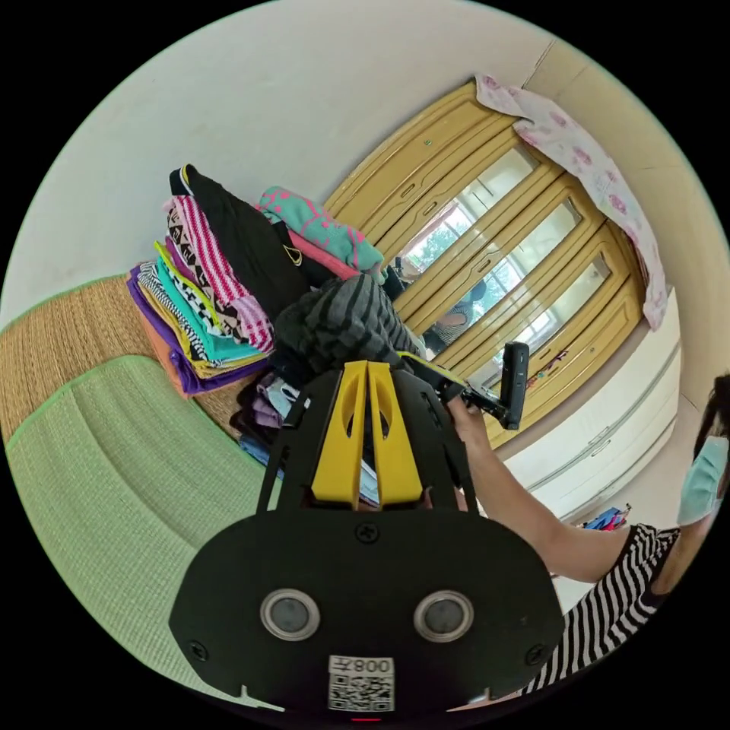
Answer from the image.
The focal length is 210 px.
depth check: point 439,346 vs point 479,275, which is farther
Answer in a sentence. That would be point 439,346.
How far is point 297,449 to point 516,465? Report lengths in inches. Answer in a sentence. It's about 75.3 inches.
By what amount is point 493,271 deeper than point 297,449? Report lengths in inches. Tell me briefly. 31.5 inches, approximately.
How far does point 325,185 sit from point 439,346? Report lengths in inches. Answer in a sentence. It's about 39.7 inches.
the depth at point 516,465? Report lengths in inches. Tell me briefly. 54.2 inches, roughly.
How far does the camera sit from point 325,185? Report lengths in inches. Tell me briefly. Somewhere near 28.3 inches.
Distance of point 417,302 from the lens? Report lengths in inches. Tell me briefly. Roughly 40.2 inches from the viewpoint.
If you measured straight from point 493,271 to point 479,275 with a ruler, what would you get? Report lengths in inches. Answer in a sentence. The distance is about 3.5 inches.
